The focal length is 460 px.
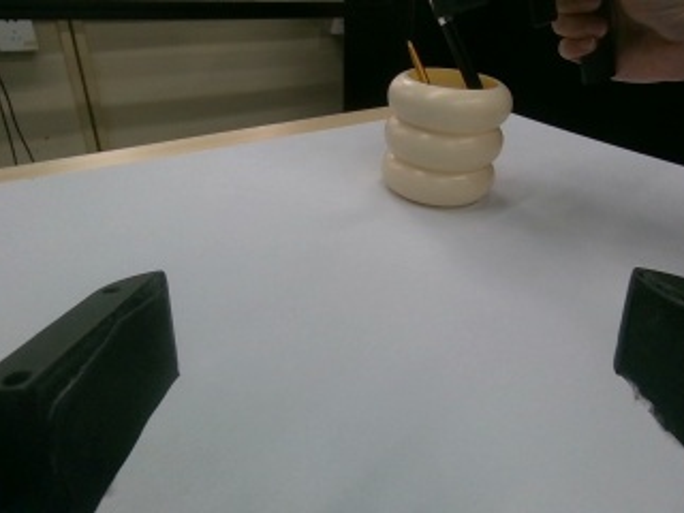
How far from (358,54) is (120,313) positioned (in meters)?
1.50

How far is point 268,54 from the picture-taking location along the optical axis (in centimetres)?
162.7

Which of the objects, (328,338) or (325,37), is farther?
(325,37)

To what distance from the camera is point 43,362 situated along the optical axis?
0.199ft

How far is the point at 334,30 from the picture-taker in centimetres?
175.6

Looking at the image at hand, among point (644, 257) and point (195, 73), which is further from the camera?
point (195, 73)

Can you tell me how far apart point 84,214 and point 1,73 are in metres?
1.18

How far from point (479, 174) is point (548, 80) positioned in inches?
31.62

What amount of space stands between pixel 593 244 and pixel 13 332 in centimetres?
39.0

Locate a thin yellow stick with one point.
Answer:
[415,60]

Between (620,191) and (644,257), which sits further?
(620,191)

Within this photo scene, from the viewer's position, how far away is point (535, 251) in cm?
34.5

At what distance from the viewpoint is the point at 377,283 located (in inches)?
11.79

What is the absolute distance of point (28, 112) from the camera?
1275 mm

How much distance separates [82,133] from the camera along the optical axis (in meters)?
1.39

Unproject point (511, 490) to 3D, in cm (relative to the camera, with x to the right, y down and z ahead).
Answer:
(6.9, 9.4, 18.5)

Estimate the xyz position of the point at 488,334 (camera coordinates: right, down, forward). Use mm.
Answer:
(84, 45, 263)

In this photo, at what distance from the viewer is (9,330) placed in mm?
242
